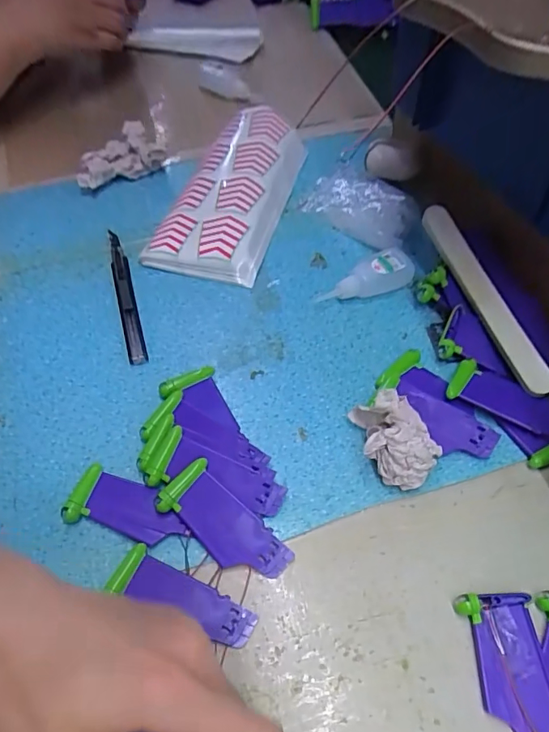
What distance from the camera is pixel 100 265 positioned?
1.506ft

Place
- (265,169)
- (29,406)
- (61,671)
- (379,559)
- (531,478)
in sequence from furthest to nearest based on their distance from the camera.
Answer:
(265,169) → (29,406) → (531,478) → (379,559) → (61,671)

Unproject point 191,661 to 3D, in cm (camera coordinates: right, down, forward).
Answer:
(-3.1, 11.2, 16.0)

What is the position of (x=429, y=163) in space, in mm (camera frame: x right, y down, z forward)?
(145, -174, 511)

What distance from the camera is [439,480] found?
0.322 m

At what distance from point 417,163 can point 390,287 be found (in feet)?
0.501

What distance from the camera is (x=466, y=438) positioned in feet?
1.100

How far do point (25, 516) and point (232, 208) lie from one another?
12.26 inches

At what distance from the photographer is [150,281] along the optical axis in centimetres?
45.0

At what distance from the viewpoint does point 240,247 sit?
1.460 feet

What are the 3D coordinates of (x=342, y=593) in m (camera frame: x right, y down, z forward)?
(0.043, 0.143, 0.272)

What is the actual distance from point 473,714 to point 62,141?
2.256 feet

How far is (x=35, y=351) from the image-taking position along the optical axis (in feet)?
1.304

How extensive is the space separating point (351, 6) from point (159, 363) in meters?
0.627

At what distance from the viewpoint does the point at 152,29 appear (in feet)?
2.319

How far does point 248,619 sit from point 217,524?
0.062 m

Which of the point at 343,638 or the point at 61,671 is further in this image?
the point at 343,638

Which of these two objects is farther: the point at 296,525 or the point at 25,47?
the point at 25,47

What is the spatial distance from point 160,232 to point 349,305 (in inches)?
7.36

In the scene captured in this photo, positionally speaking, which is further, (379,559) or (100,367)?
(100,367)

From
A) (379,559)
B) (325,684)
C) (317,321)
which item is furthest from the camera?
(317,321)

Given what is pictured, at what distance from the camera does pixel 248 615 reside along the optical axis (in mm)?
260

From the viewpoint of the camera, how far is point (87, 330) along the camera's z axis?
1.356 ft
